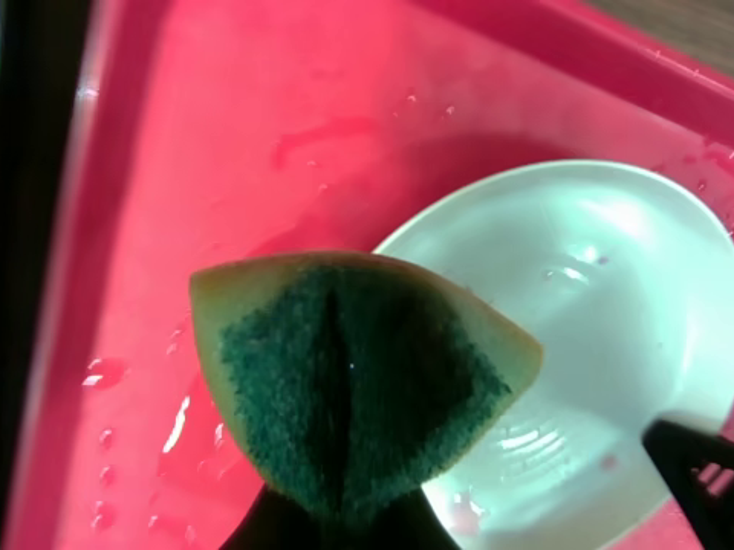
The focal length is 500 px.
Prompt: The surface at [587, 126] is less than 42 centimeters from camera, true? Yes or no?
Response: Yes

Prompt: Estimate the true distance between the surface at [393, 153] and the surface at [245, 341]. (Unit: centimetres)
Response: Around 10.9 centimeters

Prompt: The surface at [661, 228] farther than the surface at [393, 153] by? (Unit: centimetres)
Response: Around 2.8 centimeters

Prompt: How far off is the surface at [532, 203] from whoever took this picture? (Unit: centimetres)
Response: Around 17.8 centimeters

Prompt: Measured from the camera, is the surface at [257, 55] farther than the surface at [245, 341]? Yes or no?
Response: Yes

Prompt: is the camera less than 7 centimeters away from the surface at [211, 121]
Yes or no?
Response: No

